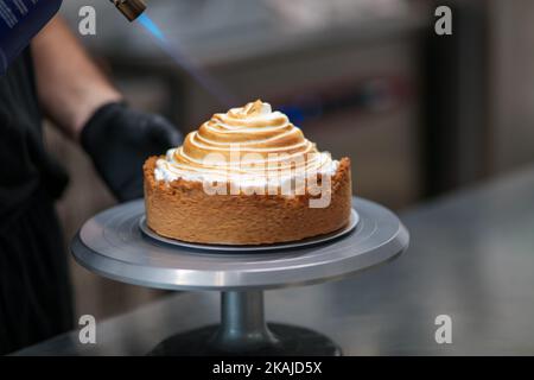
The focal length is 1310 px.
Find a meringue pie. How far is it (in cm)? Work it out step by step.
Pixel: (246, 183)
Edges: (146, 185), (350, 181)
Span in the image = sqrt((350 - 146)**2 + (185 - 181)**2) = 204 px
Physical span ~ 18.7 cm
Depth = focal length * physical span / span in the image = 1310 * 18.7 / 204 = 120.1 cm
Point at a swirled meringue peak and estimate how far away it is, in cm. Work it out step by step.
Pixel: (247, 150)
Edges: (157, 162), (337, 162)
Span in the image = 337 - 157 = 180 px
Physical span ~ 16.7 cm
Depth = focal length * physical span / span in the image = 1310 * 16.7 / 180 = 121.5 cm
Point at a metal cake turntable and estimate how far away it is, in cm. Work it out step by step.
Pixel: (237, 274)
Edges: (74, 255), (396, 255)
Span in the image = 396 - 74 = 322 px
Physical span ~ 28.8 cm
Depth = focal length * physical span / span in the image = 1310 * 28.8 / 322 = 117.2 cm
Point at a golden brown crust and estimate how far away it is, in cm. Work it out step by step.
Pixel: (241, 211)
Edges: (146, 209), (348, 214)
Span in the image = sqrt((348 - 146)**2 + (214 - 209)**2) = 202 px
Physical span ~ 18.2 cm
Depth = focal length * physical span / span in the image = 1310 * 18.2 / 202 = 118.0 cm
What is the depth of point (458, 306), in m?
1.417
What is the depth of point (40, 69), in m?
1.628
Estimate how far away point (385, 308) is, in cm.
141.5
